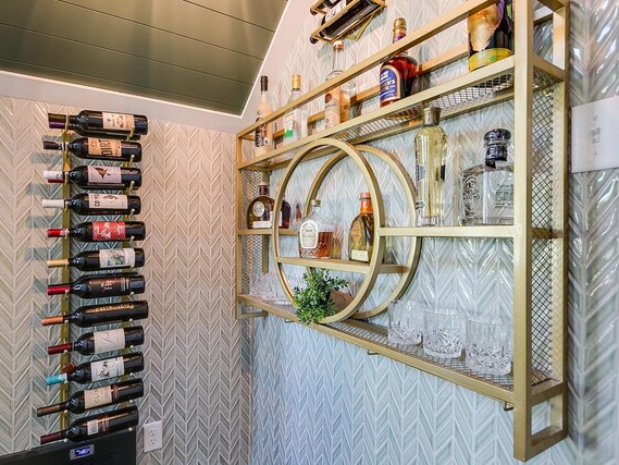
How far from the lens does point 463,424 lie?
95 centimetres

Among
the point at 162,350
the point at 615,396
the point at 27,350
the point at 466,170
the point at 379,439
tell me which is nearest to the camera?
the point at 615,396

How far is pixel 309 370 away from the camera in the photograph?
4.88 feet

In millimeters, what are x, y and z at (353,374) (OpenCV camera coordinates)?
(143, 468, 1275)

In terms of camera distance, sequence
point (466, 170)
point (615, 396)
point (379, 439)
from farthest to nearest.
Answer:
point (379, 439)
point (466, 170)
point (615, 396)

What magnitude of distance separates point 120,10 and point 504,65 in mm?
1262

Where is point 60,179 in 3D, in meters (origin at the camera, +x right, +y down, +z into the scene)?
(-0.87, -0.19, 1.32)

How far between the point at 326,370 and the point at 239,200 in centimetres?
80

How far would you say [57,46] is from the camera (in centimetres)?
132

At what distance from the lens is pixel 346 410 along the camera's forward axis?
4.25 feet

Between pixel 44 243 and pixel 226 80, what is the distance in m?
0.97

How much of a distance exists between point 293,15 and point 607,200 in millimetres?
1269

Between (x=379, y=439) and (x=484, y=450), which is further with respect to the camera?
(x=379, y=439)

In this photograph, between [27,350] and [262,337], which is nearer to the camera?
[27,350]

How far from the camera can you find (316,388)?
145 centimetres

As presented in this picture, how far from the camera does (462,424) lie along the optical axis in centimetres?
95

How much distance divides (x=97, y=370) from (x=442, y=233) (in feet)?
4.17

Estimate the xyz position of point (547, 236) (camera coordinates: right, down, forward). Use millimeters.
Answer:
(466, 8, 766)

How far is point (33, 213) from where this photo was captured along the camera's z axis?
1403mm

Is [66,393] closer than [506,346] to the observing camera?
No

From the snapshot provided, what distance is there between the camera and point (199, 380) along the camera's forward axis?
1.75 meters

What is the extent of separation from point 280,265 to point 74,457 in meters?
1.03

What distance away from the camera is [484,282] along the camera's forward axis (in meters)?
0.91
